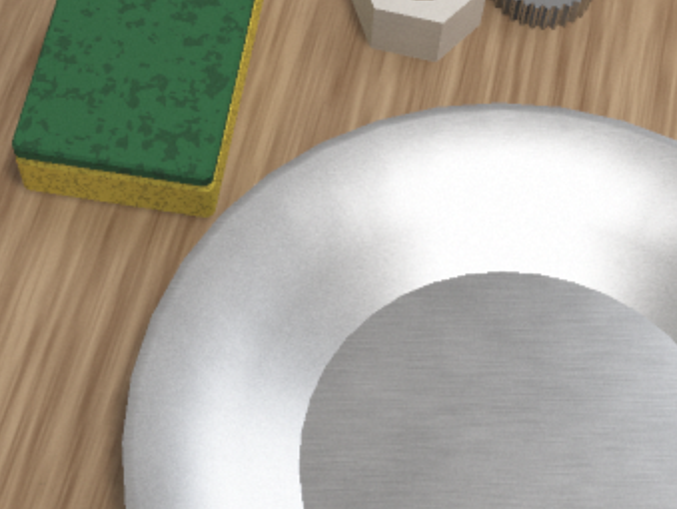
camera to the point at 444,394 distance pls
Around 39.6cm.
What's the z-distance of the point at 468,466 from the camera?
Estimated at 38.5cm.
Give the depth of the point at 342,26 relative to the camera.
46.4cm.
